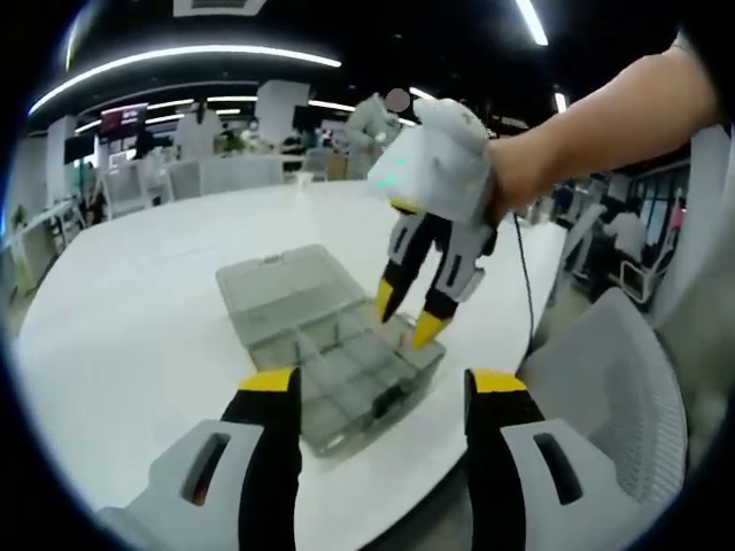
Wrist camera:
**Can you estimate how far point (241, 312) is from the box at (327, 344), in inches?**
4.2 in

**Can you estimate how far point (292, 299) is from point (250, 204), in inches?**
26.4 in

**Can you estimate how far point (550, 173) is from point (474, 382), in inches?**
6.9 in

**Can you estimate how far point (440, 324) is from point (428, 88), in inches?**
205.3 in

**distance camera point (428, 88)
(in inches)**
151.3 in

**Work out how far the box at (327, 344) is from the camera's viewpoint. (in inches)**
10.8 in

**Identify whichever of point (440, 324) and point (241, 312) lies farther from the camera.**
point (241, 312)

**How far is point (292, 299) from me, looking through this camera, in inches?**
11.1 in

